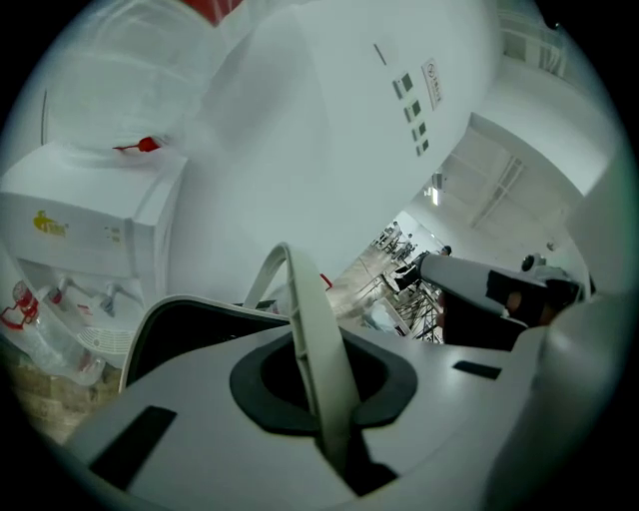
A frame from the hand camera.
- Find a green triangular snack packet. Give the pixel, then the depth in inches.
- not in frame
- Of the two, point (397, 131) and point (426, 138), which is closest to the camera?
- point (397, 131)
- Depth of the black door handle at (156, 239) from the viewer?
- no black door handle in view
- the depth at point (391, 129)?
- 17.6 inches
